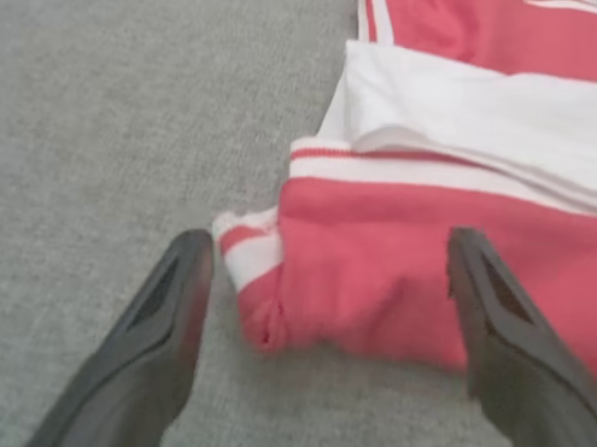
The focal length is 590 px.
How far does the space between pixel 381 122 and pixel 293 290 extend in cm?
5.0

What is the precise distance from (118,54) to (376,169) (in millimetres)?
93

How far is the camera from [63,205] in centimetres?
13.8

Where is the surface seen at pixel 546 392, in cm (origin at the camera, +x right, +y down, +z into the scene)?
(3.1, 2.1, 7.4)

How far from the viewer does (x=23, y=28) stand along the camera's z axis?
0.183 m

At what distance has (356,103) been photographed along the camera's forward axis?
15.1cm

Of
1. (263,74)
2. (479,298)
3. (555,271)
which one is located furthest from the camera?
(263,74)

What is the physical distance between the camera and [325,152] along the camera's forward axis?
0.463 feet

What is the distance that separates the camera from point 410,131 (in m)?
0.140

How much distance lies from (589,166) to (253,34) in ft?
0.384

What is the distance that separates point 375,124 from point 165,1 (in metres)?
0.110

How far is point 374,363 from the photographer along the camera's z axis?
0.124 m

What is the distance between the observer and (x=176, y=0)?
0.210 meters

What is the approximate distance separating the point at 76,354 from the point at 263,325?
0.036m

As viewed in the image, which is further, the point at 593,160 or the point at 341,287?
the point at 593,160

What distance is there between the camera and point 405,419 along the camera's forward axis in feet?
0.383

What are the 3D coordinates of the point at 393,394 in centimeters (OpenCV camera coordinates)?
(1.9, 3.4, 12.0)

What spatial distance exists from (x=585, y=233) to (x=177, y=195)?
0.100m

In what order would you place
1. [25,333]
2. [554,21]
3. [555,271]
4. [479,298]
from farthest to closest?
[554,21] → [555,271] → [25,333] → [479,298]

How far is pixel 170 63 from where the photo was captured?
0.182 m

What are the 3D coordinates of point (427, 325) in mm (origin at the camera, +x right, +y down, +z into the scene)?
(26, 21, 121)

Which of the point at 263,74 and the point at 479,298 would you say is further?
the point at 263,74

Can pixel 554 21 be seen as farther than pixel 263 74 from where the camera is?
Yes
